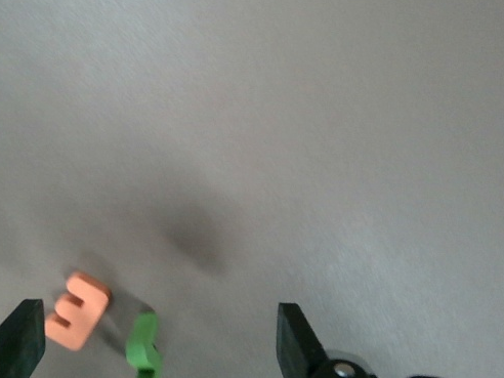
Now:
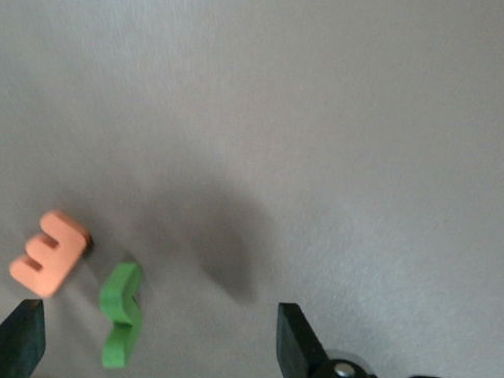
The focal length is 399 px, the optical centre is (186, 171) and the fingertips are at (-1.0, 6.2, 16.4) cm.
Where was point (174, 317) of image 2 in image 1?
[189, 357]
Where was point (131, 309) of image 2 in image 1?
[152, 355]
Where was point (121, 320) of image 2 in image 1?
[144, 366]
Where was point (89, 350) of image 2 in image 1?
out of view
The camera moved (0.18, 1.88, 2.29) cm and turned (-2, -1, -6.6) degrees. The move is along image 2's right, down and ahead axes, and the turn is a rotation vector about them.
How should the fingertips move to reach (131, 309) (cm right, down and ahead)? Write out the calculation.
Same point in image 1: (152, 355)
Lens distortion: small
Without the rotation = (152, 355) rotated by (2, 1, 6.6) degrees = (140, 333)
Disparity in y = 333 - 309 = 24 px
Pixels from centre = 333 - 171 = 162 px
Depth = (focal length × move down - pixels from centre × move ahead) / disparity = (399 × 1.88 - 162 × 2.29) / 24 = (750.12 - 370.98) / 24 = 379.14 / 24 = 15.8 cm
Right of the camera = (x - centre x) × depth / focal length = (131 - 186) × 15.8 / 399 = -2.2 cm
Down from the camera = (y - centre y) × depth / focal length = (309 - 171) × 15.8 / 399 = 5.5 cm
Offset = (right, down, depth) - fingertips = (-2.2, 5.5, 15.8) - (-1.0, 6.2, 16.4) = (-1.2, -0.7, -0.6) cm
Between the fingers? yes
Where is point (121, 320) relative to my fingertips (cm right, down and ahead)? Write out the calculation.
Same point in image 1: (144, 366)
Lens distortion: small, but there's too little parallax to triangulate reliably
Estimated depth ≈ 14.9 cm
Right of the camera = (x - centre x) × depth / focal length = (121 - 186) × 14.9 / 399 = -2.4 cm
Down from the camera = (y - centre y) × depth / focal length = (320 - 171) × 14.9 / 399 = 5.6 cm
Offset = (right, down, depth) - fingertips = (-2.4, 5.6, 14.9) - (-1.0, 6.2, 16.4) = (-1.4, -0.6, -1.5) cm
Between the fingers? yes
